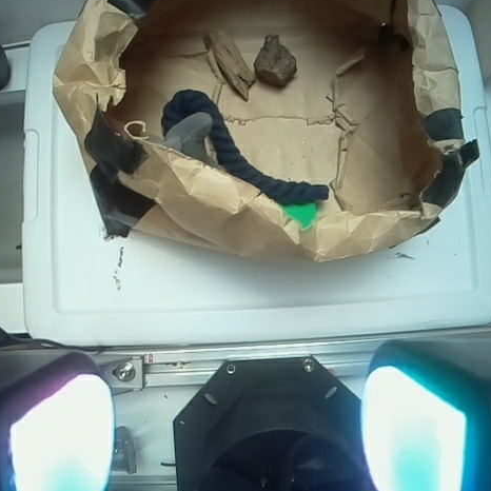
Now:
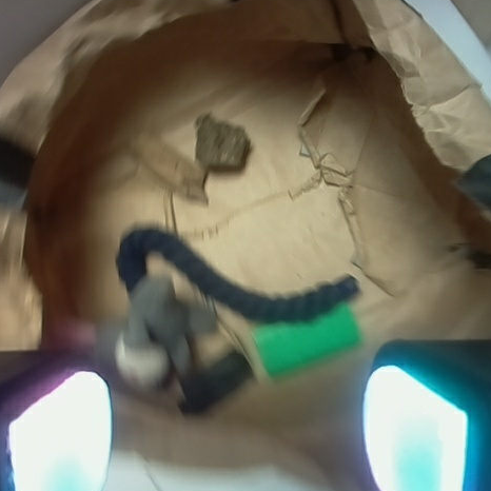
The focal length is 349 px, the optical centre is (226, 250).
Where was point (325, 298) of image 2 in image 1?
[302, 190]
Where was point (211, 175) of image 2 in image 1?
[257, 83]
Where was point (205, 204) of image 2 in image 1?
[244, 101]
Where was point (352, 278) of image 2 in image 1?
[326, 189]
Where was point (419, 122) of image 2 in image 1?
[414, 78]
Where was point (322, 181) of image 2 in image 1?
[334, 121]
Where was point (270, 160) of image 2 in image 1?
[303, 92]
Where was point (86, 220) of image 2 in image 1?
[150, 73]
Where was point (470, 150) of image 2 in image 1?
[435, 103]
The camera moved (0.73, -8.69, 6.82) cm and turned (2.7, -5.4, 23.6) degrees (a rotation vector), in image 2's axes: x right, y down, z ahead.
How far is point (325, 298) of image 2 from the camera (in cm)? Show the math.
Match in image 1: (302, 190)
Lens distortion: small
With the camera's turn undone = (302, 190) rotated by (-2.7, 5.4, -23.6) degrees = (308, 173)
Shift in y = 173 - 298 = -125 px
Pixels from centre = 173 - 250 = -77 px
Depth = (focal length * move down - pixels from centre * move ahead) / shift = (349 * (-8.69) - (-77) * 6.82) / (-125) = (-3032.81 - (-525.14)) / (-125) = -2507.67 / (-125) = 20.1 cm
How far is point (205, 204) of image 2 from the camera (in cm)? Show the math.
Match in image 1: (244, 101)
Lens distortion: small
With the camera's turn undone = (244, 101) rotated by (-2.7, 5.4, -23.6) degrees = (219, 118)
Shift in y = 118 - 204 = -86 px
Pixels from centre = 118 - 250 = -132 px
Depth = (focal length * move down - pixels from centre * move ahead) / shift = (349 * (-8.69) - (-132) * 6.82) / (-86) = (-3032.81 - (-900.24)) / (-86) = -2132.57 / (-86) = 24.8 cm
